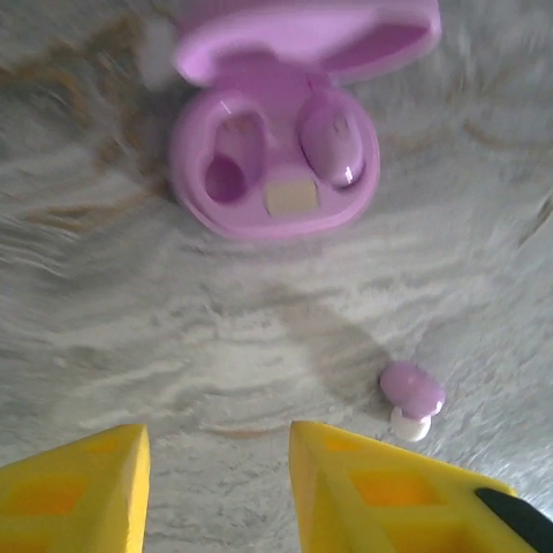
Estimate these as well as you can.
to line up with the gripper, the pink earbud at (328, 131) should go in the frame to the left.
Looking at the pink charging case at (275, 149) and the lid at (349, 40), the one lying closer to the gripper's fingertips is the pink charging case.
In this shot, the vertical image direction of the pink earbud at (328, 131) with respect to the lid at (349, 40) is down.
